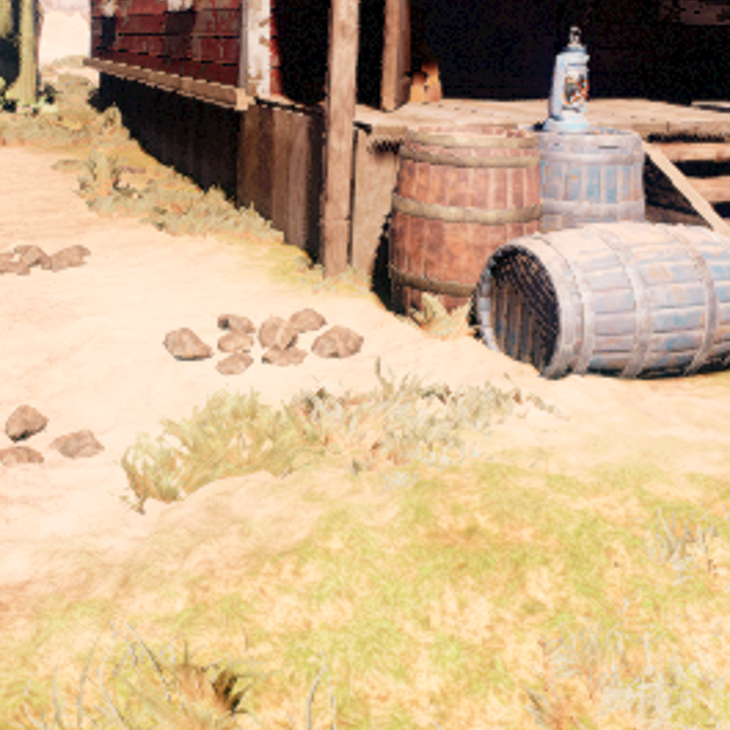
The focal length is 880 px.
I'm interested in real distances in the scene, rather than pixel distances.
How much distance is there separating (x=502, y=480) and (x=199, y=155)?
20.2 ft

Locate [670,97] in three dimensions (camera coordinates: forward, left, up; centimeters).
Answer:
(783, -270, 241)

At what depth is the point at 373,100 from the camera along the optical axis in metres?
5.99

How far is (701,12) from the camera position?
24.8 feet

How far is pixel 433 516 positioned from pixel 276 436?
0.61 meters

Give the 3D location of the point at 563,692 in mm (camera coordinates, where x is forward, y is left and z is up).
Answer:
(1989, -392, -645)

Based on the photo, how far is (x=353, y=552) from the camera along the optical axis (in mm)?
2255

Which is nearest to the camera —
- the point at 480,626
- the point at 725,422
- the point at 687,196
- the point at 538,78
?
the point at 480,626

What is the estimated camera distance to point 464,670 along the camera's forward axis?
2025 mm

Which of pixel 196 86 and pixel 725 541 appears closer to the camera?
pixel 725 541

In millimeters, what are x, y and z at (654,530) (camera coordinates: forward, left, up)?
(2500, -743, -406)

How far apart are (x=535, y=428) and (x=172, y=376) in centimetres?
137

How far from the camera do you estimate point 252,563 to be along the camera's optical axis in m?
2.22

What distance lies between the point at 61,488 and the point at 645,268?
2.37 meters

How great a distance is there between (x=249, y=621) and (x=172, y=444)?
101 centimetres

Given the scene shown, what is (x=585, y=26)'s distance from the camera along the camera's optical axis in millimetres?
7067

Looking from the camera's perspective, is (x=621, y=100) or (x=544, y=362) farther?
(x=621, y=100)

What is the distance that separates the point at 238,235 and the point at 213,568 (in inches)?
155

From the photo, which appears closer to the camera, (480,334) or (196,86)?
(480,334)

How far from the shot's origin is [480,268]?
4020 mm

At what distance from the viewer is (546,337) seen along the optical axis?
3642mm

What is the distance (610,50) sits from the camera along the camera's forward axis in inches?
292

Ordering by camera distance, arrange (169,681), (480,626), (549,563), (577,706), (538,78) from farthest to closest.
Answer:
1. (538,78)
2. (549,563)
3. (480,626)
4. (577,706)
5. (169,681)
